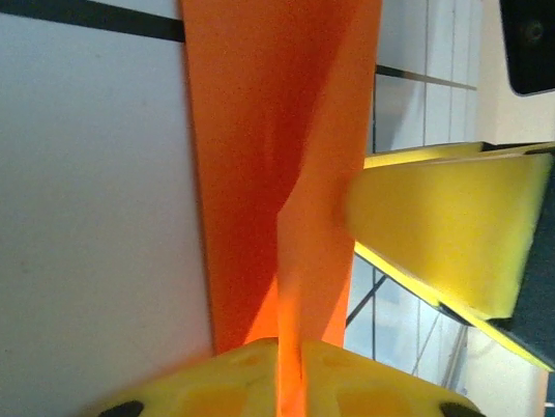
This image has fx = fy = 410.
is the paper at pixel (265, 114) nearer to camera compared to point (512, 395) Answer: Yes.
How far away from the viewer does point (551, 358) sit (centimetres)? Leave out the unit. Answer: 8.0
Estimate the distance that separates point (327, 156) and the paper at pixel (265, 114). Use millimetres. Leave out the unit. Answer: 20
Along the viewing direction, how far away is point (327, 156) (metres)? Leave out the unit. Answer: 0.108
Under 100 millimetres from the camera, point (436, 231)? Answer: Yes.
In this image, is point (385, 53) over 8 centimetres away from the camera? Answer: Yes.
